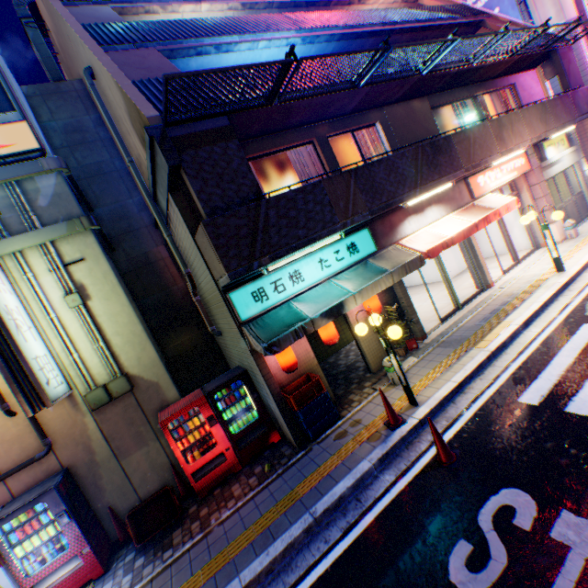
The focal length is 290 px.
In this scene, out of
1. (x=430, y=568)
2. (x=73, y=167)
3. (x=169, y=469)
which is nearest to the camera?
(x=430, y=568)

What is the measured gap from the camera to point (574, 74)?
12516 millimetres

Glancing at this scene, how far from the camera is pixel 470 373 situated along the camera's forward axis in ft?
22.3

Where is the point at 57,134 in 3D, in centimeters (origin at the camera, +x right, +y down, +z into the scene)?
(-748, -504, 930)

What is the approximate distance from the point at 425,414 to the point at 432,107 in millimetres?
10433

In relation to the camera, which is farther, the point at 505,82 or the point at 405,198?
the point at 505,82

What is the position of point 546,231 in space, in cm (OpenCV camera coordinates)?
(1062, -261, 1238)

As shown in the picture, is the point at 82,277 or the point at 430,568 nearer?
the point at 430,568

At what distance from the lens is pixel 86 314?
22.7 ft

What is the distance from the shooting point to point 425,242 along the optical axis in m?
8.80

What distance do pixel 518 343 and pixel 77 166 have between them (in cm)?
1376

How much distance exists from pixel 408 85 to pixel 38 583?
14701 millimetres

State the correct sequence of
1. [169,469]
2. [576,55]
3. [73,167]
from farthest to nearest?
1. [576,55]
2. [73,167]
3. [169,469]

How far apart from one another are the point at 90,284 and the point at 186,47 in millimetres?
6659

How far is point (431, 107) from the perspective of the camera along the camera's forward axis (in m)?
10.6

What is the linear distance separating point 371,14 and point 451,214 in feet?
29.5

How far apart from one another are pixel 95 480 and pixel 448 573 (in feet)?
23.8

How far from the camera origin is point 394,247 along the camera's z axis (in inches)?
336

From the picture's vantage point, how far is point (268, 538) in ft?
16.2

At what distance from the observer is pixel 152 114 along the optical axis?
17.5ft

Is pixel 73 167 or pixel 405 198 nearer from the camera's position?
pixel 405 198

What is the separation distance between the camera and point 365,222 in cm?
823

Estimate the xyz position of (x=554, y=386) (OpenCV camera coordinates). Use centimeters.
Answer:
(491, 174, 554)
